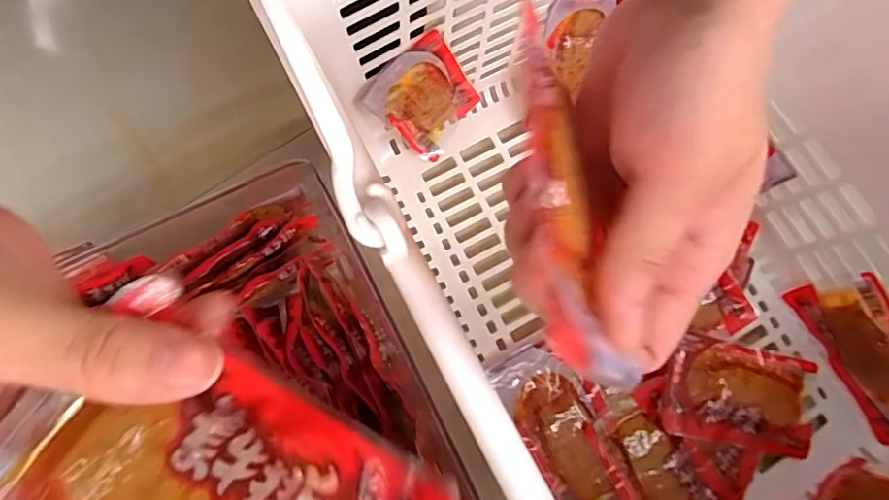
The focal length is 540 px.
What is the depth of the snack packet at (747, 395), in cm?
36.5
